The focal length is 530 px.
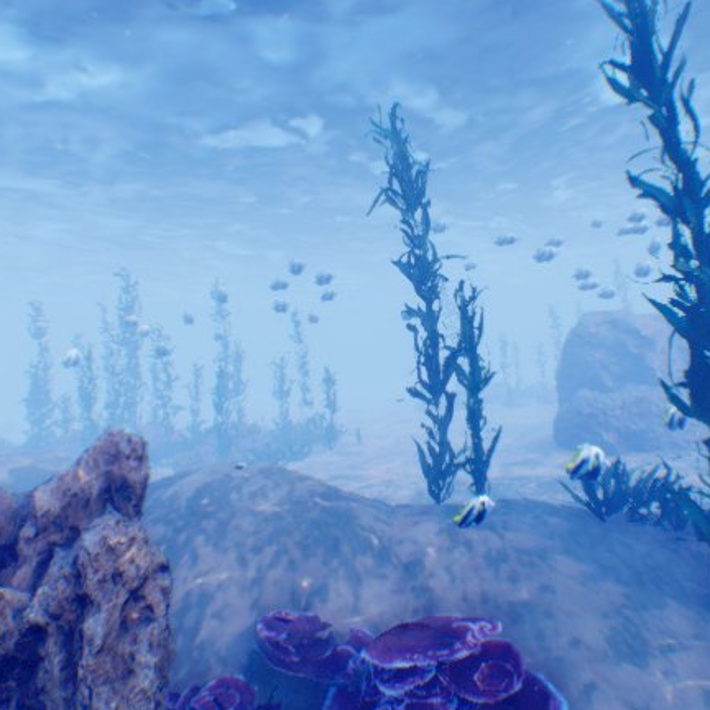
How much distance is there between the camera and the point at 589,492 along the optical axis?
7410mm

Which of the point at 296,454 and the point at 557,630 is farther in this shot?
the point at 296,454

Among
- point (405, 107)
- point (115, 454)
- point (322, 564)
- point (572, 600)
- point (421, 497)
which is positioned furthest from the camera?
point (405, 107)

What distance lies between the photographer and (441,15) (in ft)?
44.0

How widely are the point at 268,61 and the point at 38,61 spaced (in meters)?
6.50

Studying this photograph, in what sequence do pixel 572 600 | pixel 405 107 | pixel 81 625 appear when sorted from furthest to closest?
pixel 405 107, pixel 572 600, pixel 81 625

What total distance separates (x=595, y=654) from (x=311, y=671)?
2681 millimetres

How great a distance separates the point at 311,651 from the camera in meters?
5.54

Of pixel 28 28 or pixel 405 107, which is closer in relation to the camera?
pixel 28 28

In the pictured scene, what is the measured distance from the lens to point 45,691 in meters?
4.14

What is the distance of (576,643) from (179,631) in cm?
404

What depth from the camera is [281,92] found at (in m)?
17.5

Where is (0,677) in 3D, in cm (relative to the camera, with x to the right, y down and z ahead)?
(-240, 219, 420)

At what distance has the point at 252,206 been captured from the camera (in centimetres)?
3073

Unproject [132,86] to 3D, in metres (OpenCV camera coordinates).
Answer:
(-7.07, -8.72, 16.98)

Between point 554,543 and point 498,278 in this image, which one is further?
point 498,278

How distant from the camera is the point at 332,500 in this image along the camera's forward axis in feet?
24.8

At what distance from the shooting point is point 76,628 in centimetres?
423

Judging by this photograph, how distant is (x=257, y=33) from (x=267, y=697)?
597 inches

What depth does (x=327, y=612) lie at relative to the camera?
603 cm

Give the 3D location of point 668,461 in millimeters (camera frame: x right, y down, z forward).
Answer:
(8502, 2824, 13716)

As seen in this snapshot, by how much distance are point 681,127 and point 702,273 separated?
21144mm

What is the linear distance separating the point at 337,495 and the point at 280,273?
49.1 metres
